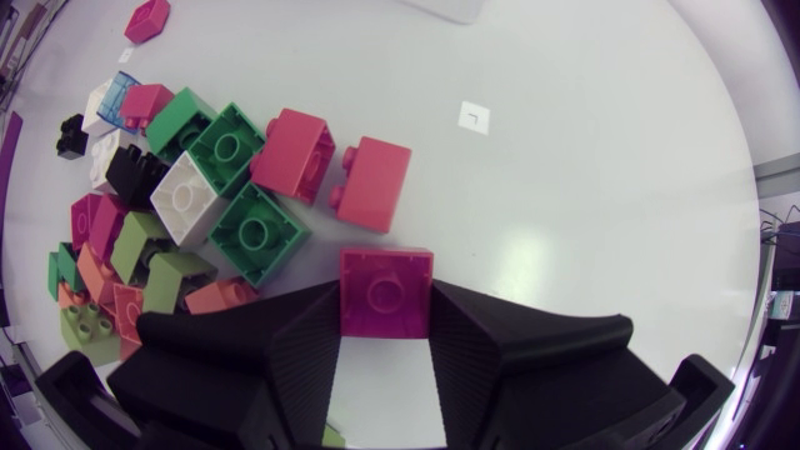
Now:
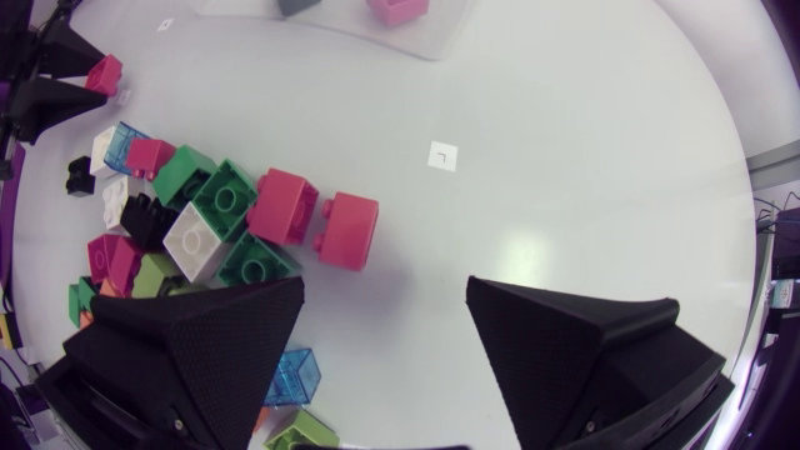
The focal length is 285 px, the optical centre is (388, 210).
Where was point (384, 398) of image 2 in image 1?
[398, 391]
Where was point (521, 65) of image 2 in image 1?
[550, 40]
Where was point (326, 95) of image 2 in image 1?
[348, 48]
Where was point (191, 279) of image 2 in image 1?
[179, 241]
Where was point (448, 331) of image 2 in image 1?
hidden
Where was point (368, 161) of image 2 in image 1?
[392, 117]
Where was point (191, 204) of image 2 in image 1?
[187, 153]
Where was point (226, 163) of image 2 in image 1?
[231, 107]
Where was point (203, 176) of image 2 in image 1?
[203, 123]
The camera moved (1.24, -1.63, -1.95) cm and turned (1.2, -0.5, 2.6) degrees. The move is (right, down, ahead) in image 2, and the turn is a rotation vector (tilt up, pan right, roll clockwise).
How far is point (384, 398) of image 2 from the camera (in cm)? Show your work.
In image 1: (398, 391)
Lens distortion: too large to triangulate
Depth by eye ≈ 13.9 cm
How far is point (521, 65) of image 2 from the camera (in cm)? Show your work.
In image 1: (550, 40)
Lens distortion: too large to triangulate
Depth by eye ≈ 16.8 cm
